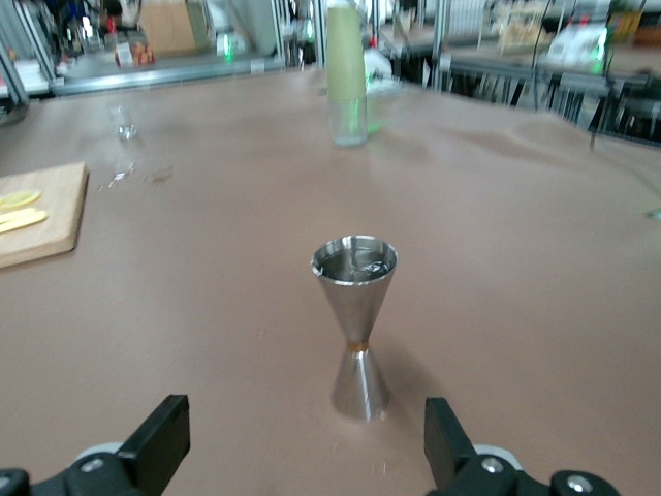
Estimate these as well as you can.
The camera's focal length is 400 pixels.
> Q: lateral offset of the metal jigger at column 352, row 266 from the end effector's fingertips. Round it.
Right by 2 centimetres.
